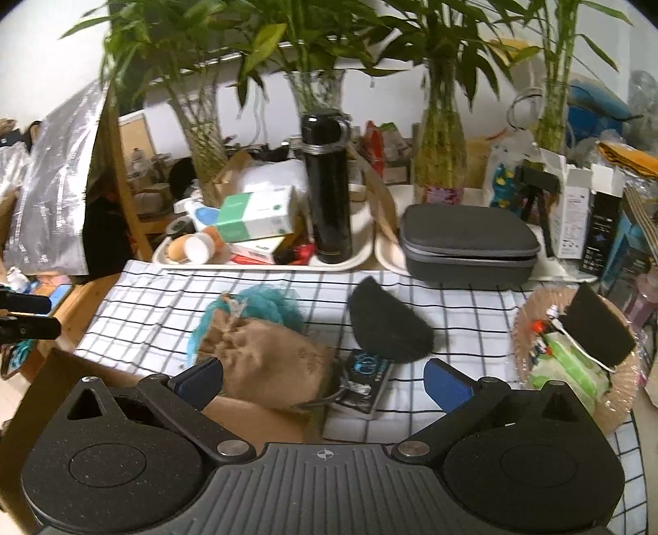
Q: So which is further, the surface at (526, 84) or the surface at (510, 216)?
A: surface at (526, 84)
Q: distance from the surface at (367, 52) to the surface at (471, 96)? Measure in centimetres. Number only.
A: 29.6
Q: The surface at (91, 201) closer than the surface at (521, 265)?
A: No
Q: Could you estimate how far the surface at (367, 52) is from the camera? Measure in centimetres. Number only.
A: 36.2
